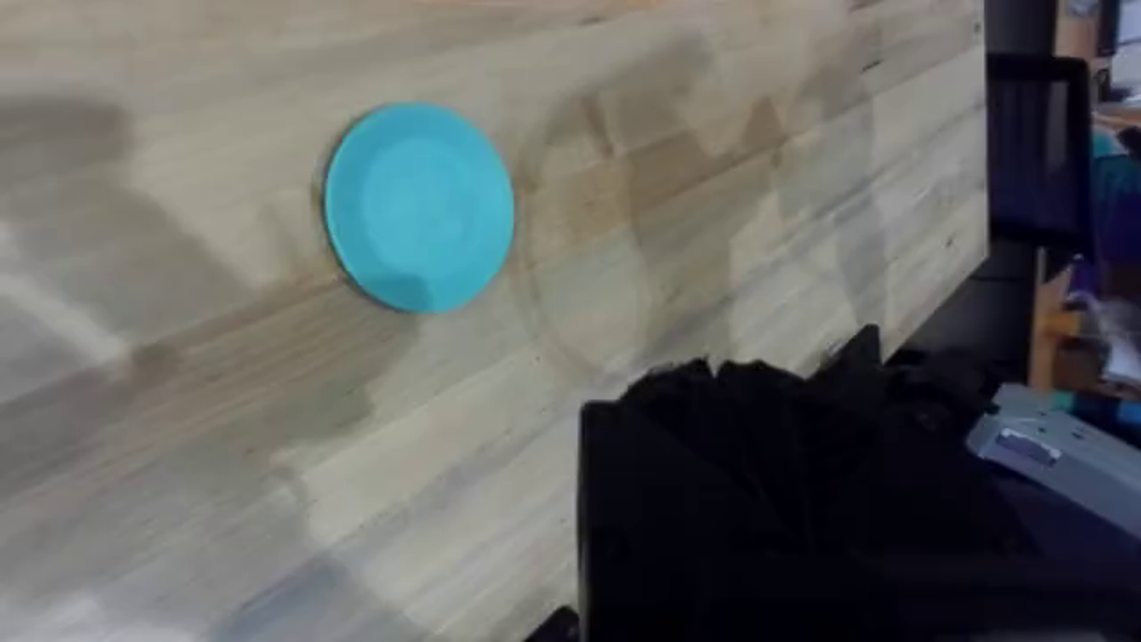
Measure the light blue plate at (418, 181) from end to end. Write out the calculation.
Real span ≈ 11.2 cm
Opposite edges: (418, 104), (418, 311)
Span in the image = 311 − 104 = 207 px
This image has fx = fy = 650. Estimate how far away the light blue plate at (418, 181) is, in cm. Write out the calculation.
Distance = focal length × real span / span in the image = 650 × 11.2 / 207 = 35.2 cm
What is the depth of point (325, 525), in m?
0.347
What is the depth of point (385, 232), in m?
0.347
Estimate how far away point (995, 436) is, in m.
0.564
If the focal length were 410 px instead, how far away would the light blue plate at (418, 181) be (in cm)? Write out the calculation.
Distance = focal length × real span / span in the image = 410 × 11.2 / 207 = 22.2 cm
